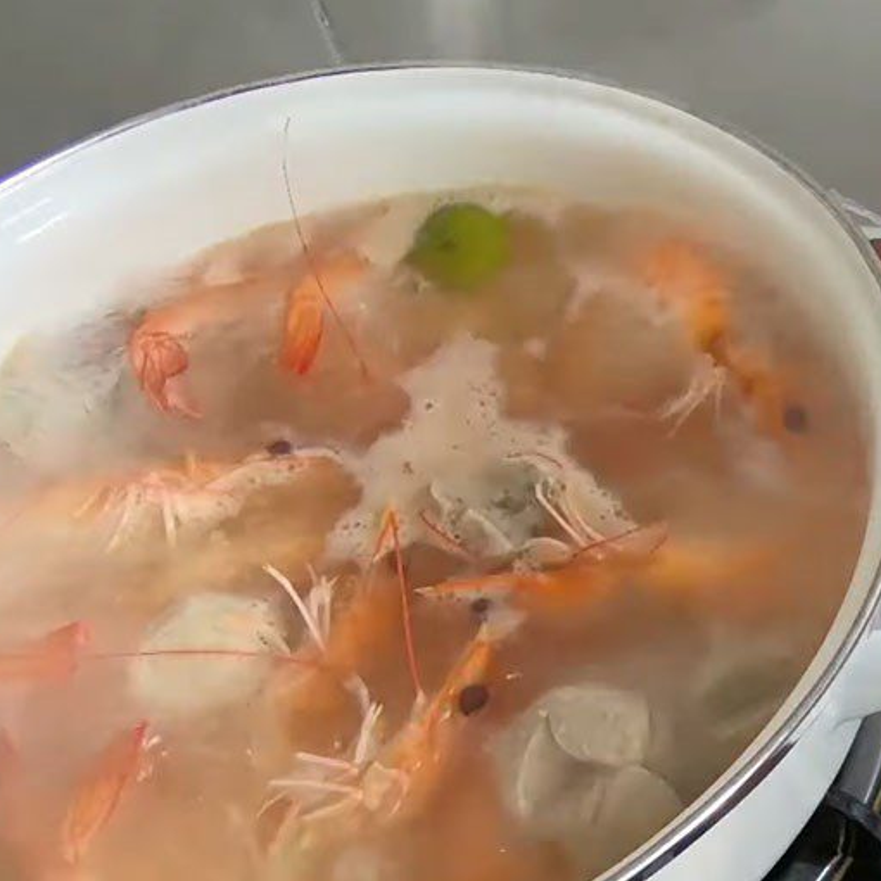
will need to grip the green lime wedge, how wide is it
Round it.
approx. 3 cm

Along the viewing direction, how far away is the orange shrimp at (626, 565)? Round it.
approx. 60 cm

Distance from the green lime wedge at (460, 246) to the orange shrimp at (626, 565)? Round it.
approx. 11 cm

